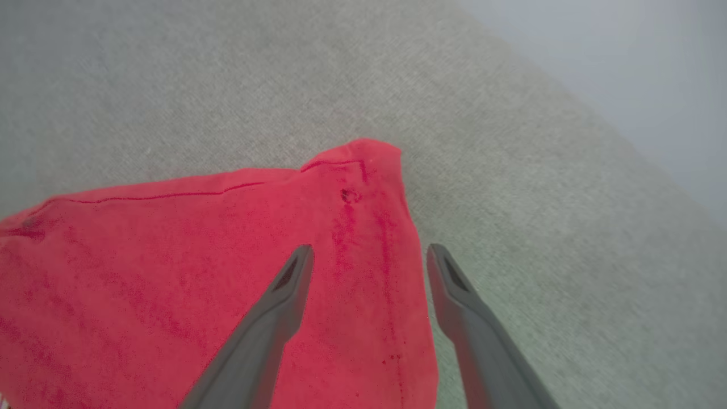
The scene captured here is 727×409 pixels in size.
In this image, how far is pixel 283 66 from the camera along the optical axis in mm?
180

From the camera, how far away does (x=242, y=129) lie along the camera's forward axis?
17.0 centimetres

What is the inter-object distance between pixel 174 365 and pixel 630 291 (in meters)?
0.241

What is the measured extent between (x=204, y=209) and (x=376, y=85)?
0.411ft

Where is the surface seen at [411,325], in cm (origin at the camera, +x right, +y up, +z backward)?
(2.4, -6.0, -13.6)

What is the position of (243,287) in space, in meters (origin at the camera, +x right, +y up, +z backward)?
(-0.061, -0.043, -0.145)

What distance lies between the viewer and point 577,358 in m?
0.137

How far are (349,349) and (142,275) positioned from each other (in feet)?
0.384

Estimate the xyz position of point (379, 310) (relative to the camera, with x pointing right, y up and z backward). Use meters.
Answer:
(0.009, -0.054, -0.140)

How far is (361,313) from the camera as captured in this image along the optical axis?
5.57 inches

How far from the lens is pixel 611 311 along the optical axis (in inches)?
5.73

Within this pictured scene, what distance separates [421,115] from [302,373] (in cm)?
15.3

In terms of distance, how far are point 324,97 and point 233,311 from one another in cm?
13.2

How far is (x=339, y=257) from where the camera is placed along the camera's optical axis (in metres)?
0.147

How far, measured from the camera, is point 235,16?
18.8 cm

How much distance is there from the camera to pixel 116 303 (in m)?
0.144

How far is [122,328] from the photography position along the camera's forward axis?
0.460ft

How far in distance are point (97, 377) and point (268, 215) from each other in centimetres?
11.5
